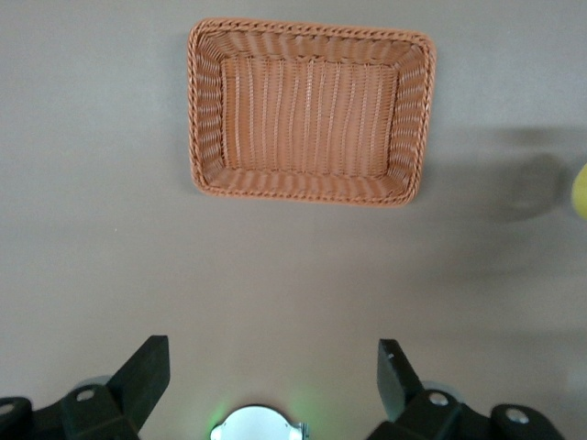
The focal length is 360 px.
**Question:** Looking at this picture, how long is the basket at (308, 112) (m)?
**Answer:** 0.342

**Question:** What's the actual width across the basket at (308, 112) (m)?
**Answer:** 0.244

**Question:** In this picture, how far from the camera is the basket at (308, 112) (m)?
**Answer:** 0.564

